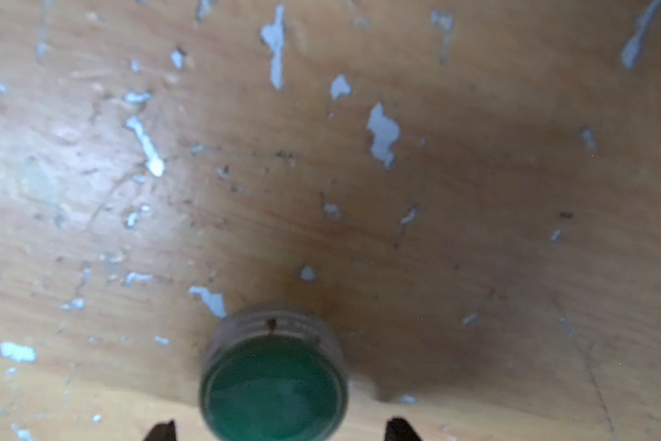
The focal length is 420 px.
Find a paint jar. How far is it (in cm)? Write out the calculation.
Pixel: (276, 382)
Edges: (200, 380), (346, 380)
Size in the image = 346 - 200 = 146 px
Actual size ≈ 3.1 cm
Depth = focal length * actual size / size in the image = 420 * 3.1 / 146 = 8.9 cm
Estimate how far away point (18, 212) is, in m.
0.084
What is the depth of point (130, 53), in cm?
7.2
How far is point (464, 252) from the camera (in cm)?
8.7
